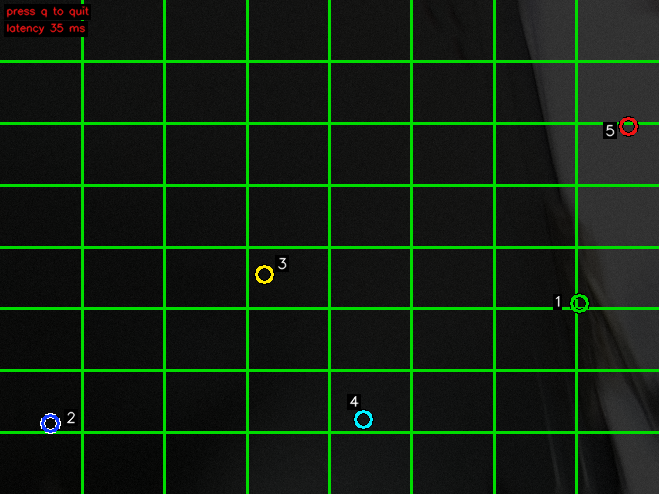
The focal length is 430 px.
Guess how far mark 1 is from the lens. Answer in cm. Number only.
22.2
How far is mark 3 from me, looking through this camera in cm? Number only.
12.7
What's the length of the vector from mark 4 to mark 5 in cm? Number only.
23.7
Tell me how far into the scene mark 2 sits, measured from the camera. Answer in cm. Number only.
9.0
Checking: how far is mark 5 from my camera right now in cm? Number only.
27.4
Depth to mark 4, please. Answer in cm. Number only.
14.2
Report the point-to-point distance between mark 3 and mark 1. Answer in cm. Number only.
16.7
